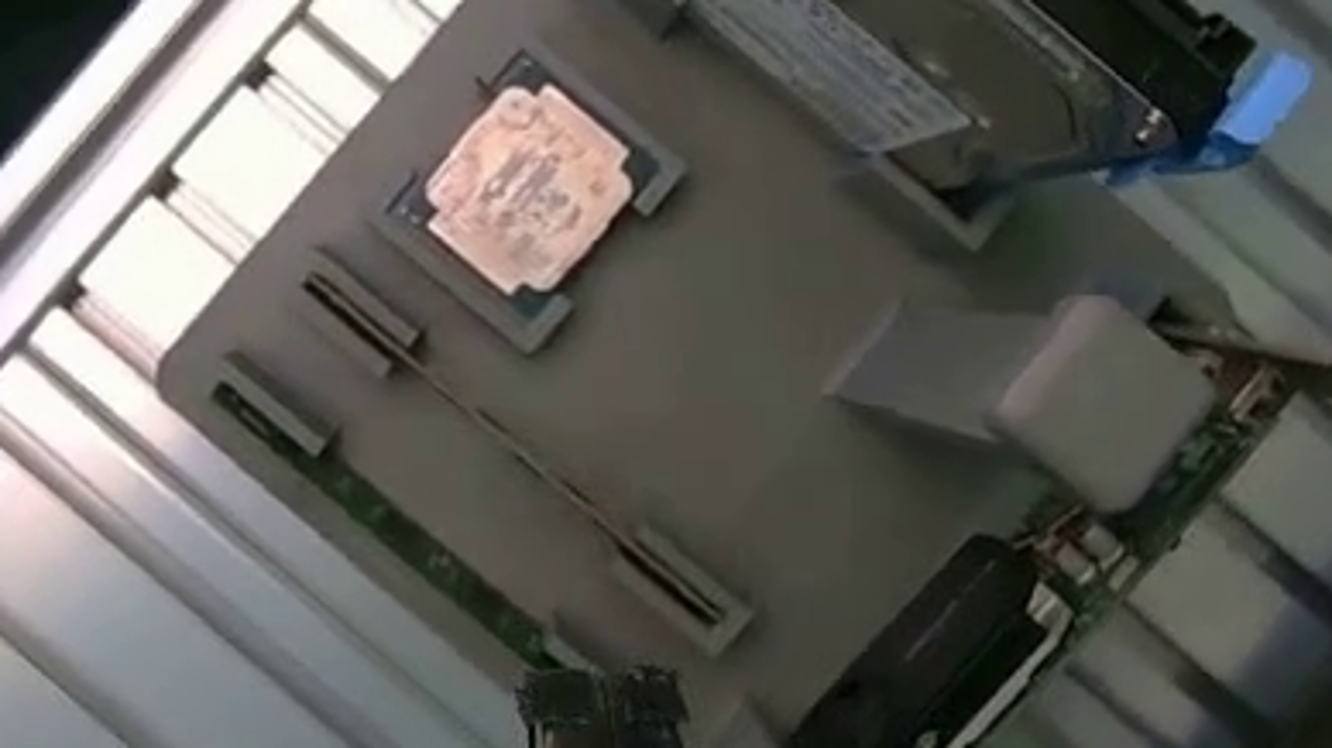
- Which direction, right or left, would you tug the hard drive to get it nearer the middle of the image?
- Left
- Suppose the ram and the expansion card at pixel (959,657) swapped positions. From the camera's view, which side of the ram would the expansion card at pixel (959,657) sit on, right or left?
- Left
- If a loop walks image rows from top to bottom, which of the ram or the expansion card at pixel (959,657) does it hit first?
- The ram
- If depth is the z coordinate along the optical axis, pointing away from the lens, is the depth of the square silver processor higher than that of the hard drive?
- Yes
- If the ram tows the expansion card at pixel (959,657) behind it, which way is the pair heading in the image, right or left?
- Left
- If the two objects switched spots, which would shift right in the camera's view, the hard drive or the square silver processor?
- The square silver processor
